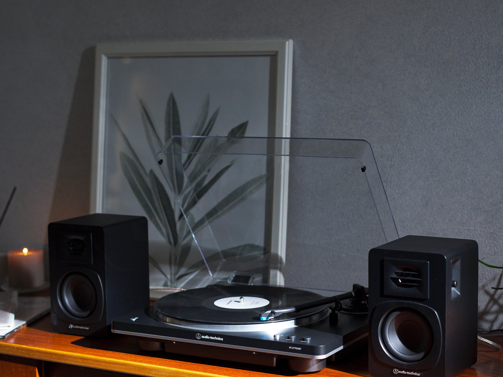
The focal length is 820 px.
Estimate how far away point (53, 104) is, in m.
1.77
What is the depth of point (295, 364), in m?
1.18
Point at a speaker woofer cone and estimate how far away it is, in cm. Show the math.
Location: (406, 335)
Opposite edges: (390, 312), (423, 359)
Span in pixels = √((423 - 390)² + (359 - 312)²) = 57 px
Actual span ≈ 8.1 cm
Depth = focal length × actual span / span in pixels = 820 × 8.1 / 57 = 116.5 cm
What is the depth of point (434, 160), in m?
1.46
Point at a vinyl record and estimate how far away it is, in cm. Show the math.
Location: (231, 304)
Opposite edges: (154, 308), (322, 296)
Span in pixels = √((322 - 154)² + (308 - 296)²) = 168 px
Actual span ≈ 27.2 cm
Depth = focal length × actual span / span in pixels = 820 × 27.2 / 168 = 132.8 cm
